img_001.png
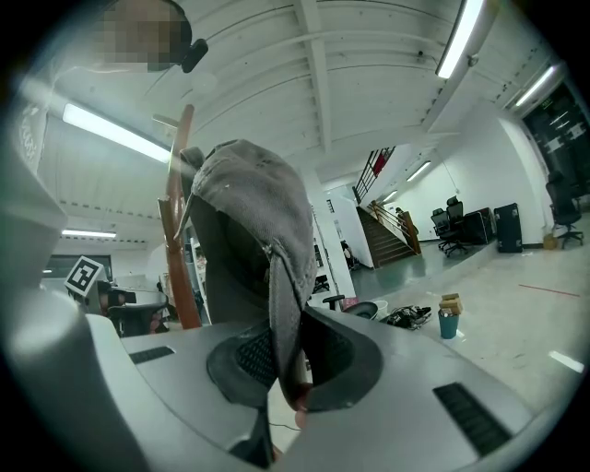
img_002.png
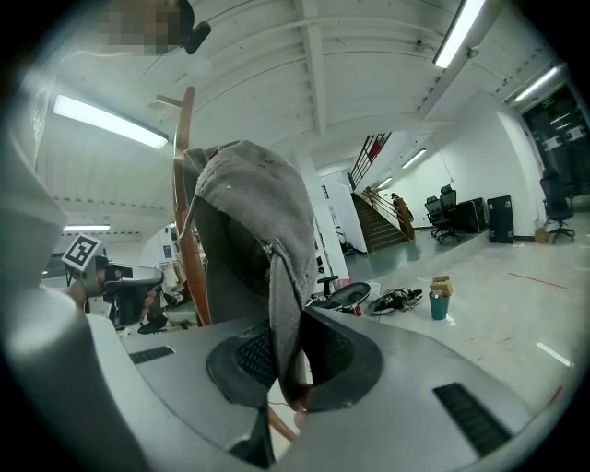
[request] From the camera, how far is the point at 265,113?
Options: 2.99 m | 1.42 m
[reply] 1.42 m
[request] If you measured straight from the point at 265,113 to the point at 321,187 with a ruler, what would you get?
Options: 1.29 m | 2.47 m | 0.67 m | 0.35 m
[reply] 1.29 m
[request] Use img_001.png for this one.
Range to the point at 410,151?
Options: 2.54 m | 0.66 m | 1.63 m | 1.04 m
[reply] 2.54 m
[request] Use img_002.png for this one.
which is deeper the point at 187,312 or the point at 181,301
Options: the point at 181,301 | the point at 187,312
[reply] the point at 181,301
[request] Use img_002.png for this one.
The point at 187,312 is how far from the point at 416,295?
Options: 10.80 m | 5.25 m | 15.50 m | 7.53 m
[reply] 5.25 m
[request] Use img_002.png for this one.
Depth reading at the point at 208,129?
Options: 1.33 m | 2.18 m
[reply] 1.33 m
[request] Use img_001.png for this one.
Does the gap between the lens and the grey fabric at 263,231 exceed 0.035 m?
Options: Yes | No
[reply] Yes
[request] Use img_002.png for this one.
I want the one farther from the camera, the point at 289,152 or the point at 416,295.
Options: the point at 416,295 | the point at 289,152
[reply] the point at 289,152
